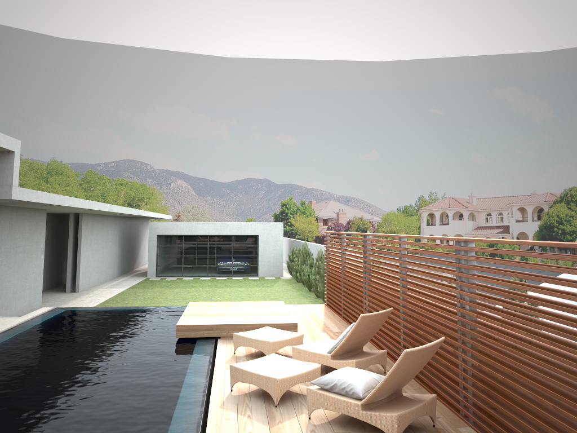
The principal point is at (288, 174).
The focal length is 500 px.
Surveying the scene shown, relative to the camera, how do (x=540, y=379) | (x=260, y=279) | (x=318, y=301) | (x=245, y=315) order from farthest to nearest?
(x=260, y=279), (x=318, y=301), (x=245, y=315), (x=540, y=379)

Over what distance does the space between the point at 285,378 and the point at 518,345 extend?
91.6 inches

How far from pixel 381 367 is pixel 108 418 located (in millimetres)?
3451

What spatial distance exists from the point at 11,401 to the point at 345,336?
373 centimetres

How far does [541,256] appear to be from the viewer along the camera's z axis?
3.59m

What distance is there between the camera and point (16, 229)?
43.4 ft

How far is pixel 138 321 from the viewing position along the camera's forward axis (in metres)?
9.73

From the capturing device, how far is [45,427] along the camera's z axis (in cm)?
459

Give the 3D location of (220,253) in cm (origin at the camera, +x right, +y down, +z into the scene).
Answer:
(-350, 402, 2543)

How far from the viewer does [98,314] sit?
10457 mm

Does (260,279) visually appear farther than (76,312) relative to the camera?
Yes

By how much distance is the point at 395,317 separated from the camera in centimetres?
678

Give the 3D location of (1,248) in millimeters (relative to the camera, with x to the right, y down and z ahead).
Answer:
(-7136, 1844, 12378)

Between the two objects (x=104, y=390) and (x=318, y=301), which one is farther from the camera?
(x=318, y=301)

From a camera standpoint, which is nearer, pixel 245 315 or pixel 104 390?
pixel 104 390

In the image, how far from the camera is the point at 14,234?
1310cm

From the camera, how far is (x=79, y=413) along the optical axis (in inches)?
194

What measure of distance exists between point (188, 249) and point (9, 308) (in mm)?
12570

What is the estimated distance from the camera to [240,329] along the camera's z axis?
8232mm

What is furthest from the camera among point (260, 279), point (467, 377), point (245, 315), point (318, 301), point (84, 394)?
point (260, 279)

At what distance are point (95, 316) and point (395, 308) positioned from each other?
653 cm

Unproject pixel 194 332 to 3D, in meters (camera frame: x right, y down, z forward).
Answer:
(-1.54, 2.58, 8.14)

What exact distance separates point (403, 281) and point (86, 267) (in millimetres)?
16334
